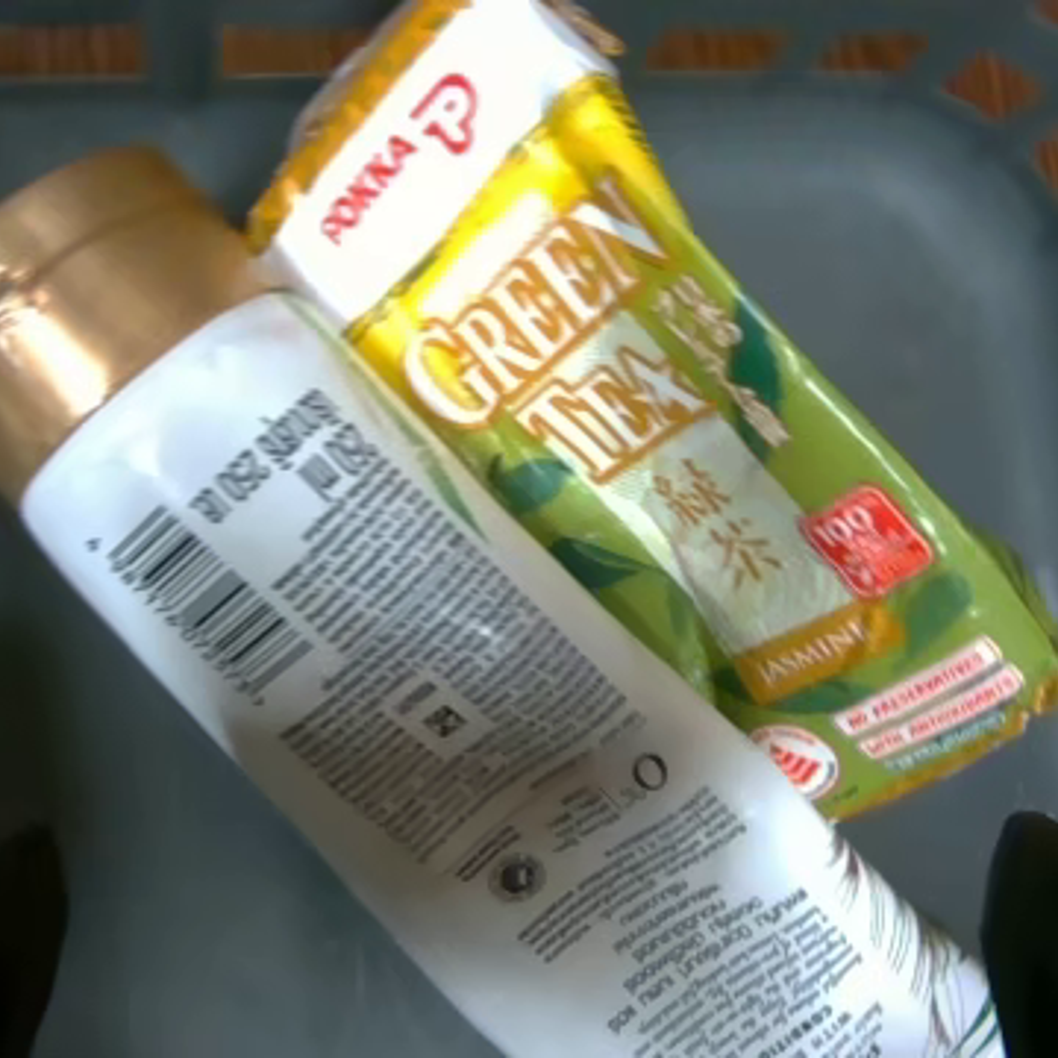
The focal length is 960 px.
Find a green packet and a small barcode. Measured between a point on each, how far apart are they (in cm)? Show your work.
Green packet: at (468, 218), depth ≈ 12.3 cm
Small barcode: at (163, 559), depth ≈ 11.4 cm
Offset in the image plane ≈ 5.7 cm
Depth offset = 12.3 - 11.4 = 0.9 cm
Distance = √(offset in the image plane² + depth offset²) = √(5.7² + 0.9²) = 5.8 cm
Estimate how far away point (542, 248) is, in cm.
12.2
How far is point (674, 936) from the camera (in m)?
0.12
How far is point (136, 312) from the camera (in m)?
0.11
